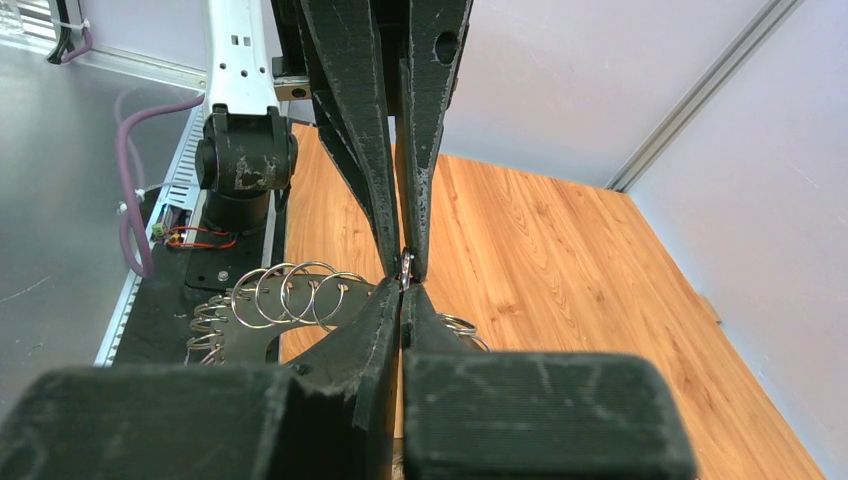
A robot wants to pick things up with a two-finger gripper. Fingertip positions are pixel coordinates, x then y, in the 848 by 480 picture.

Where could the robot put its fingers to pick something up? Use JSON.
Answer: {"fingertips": [[107, 163], [140, 166]]}

